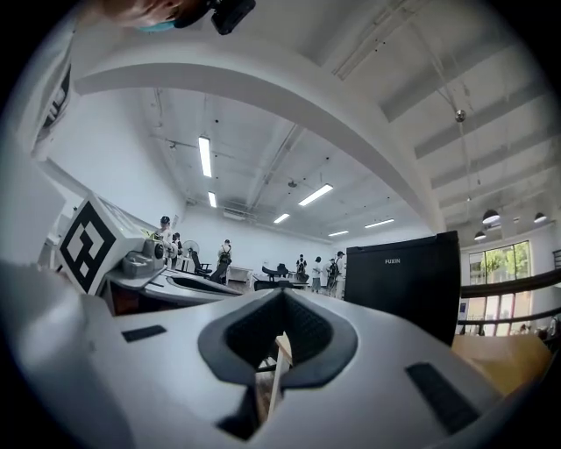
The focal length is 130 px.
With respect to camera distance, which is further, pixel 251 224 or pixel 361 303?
pixel 251 224

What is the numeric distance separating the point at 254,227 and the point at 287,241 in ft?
5.62

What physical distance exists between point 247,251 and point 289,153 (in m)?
4.34

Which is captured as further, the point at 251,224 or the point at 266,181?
the point at 251,224

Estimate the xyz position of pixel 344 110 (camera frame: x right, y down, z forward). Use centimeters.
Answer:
(55.8, -105.5, 92.0)

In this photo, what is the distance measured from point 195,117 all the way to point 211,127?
1.274 ft

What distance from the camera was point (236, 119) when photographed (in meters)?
2.06

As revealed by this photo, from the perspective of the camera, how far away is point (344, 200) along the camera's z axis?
473.4 cm

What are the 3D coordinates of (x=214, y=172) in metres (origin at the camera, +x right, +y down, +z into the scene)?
(-2.081, -1.644, 3.610)

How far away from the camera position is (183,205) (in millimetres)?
4844

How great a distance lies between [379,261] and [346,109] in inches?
55.63

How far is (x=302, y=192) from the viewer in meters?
4.58

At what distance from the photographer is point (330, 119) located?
0.82 m

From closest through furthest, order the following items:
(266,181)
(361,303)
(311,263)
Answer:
(361,303) < (266,181) < (311,263)

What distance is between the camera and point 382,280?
384 mm

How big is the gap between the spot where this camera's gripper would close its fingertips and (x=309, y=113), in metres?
1.16

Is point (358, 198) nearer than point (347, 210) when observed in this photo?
Yes

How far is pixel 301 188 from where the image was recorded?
4331 millimetres

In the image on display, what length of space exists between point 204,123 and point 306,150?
2.29 metres

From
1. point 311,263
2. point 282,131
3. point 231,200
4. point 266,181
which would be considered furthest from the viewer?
point 311,263

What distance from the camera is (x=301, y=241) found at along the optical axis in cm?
670.5

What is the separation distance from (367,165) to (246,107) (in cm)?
219.2

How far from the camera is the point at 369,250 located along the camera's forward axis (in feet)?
1.51

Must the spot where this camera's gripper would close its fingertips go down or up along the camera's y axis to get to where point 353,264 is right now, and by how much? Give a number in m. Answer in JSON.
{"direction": "down", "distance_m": 0.108}

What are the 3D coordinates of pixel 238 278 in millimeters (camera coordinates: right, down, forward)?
(-2021, 2396, 5714)

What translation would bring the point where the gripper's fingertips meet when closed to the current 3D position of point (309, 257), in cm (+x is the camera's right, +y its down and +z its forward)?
(139.2, 153.9, 652.5)

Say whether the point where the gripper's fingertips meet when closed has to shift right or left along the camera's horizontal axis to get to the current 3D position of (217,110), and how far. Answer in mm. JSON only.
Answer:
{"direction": "left", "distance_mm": 1179}
